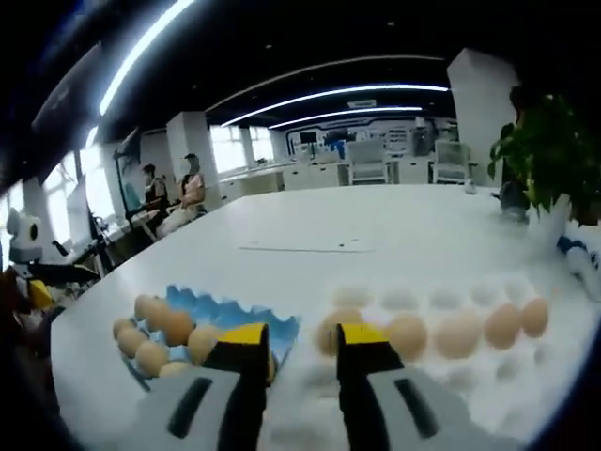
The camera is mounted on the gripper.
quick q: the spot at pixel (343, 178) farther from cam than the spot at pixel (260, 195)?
yes
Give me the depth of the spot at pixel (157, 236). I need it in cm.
176.1
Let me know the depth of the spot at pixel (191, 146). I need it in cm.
339.2
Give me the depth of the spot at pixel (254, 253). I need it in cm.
40.9
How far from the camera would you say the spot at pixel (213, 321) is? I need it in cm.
19.0
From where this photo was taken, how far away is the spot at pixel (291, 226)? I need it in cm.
51.6
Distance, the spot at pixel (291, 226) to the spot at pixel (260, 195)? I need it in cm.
56.5
